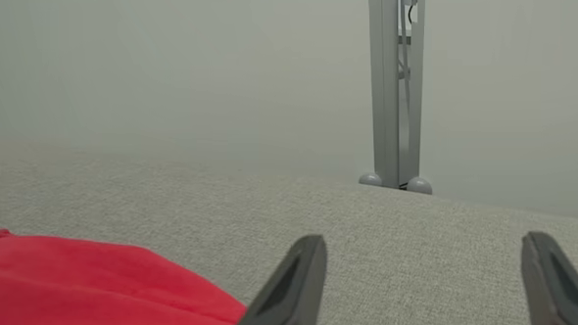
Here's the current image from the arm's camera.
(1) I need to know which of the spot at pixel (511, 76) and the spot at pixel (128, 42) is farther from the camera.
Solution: The spot at pixel (128, 42)
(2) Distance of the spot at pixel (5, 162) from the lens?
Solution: About 55.1 cm
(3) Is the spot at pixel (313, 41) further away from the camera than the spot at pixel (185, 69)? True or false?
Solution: False
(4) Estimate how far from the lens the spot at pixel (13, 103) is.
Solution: About 108.0 cm
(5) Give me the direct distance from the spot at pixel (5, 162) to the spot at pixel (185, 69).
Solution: About 34.5 cm
